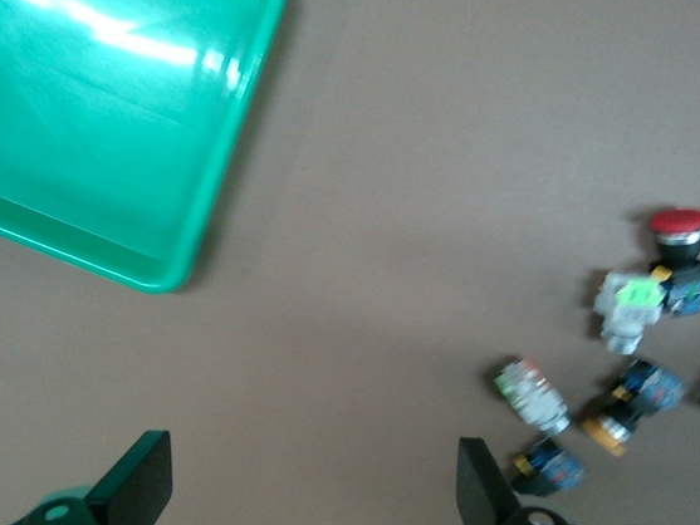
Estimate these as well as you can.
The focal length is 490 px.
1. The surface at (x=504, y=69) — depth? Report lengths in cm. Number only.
36.0
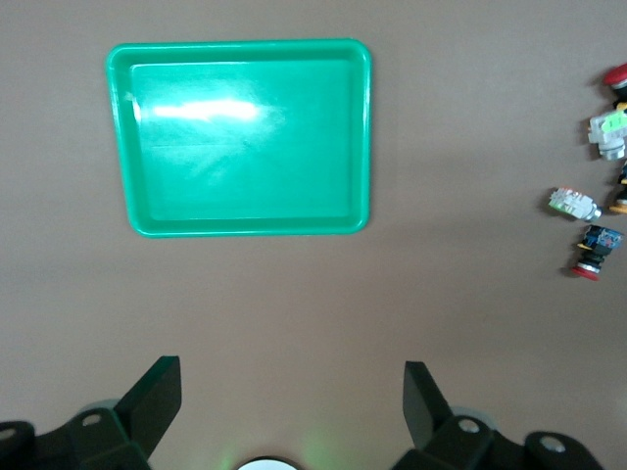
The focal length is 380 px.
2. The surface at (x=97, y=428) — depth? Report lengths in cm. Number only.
10.1
